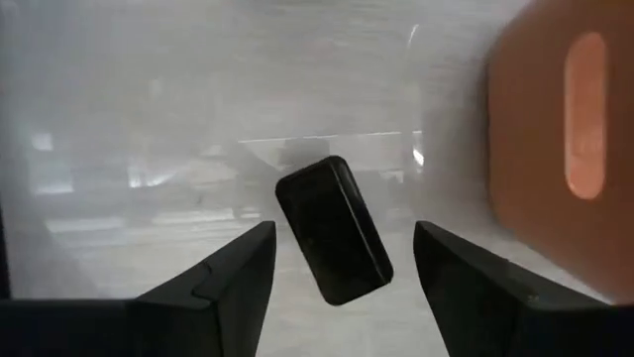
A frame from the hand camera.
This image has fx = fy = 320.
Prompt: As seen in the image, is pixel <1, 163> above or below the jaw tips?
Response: Pixel <1, 163> appears above the jaw tips in the image.

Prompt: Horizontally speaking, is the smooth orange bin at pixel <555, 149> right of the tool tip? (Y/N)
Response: Y

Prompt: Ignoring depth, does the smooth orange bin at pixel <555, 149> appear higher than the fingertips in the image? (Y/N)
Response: Y.

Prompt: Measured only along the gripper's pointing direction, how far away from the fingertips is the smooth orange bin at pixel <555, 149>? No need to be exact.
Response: 4 centimetres from the fingertips.

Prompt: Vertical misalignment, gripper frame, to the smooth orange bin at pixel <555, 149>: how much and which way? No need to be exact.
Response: Estimate: 2 centimetres up.

